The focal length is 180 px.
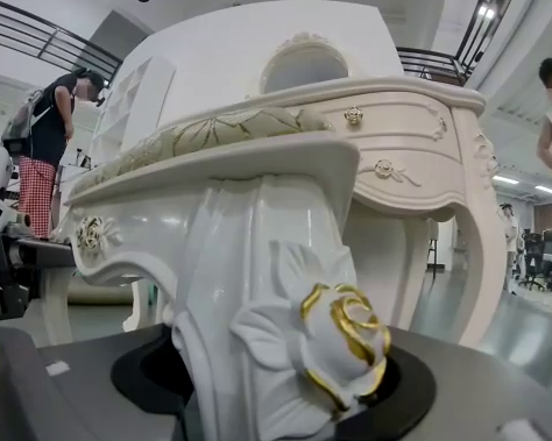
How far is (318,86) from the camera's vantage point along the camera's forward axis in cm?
29.8

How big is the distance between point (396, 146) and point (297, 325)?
0.310 meters

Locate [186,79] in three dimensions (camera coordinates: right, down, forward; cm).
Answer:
(-68.4, -111.6, 107.6)

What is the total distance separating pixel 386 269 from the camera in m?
0.564

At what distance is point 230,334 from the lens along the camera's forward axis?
5.9cm

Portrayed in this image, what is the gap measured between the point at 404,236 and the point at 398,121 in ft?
1.468

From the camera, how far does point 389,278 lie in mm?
558

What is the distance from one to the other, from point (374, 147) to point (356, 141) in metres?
0.032

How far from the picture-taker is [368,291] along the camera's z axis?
580 mm

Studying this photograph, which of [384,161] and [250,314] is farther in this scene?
[384,161]

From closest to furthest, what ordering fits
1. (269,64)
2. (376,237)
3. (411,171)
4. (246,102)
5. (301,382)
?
(301,382)
(411,171)
(246,102)
(376,237)
(269,64)

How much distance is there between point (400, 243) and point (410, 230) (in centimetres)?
5.8

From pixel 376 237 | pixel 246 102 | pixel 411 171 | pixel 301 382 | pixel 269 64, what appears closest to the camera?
pixel 301 382

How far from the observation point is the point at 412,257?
1.692ft

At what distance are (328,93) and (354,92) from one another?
0.049m

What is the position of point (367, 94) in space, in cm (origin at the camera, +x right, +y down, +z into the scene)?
(17.1, -23.5, 27.0)

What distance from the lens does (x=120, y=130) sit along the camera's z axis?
101.7 cm

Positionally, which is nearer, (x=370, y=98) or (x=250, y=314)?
(x=250, y=314)

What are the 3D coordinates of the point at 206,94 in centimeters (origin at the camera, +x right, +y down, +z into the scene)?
(-44.6, -83.4, 97.2)

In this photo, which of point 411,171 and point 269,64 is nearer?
point 411,171

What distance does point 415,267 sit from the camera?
50.5 centimetres

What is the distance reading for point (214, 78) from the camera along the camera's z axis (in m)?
0.963

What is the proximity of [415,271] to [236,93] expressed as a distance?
1207 mm
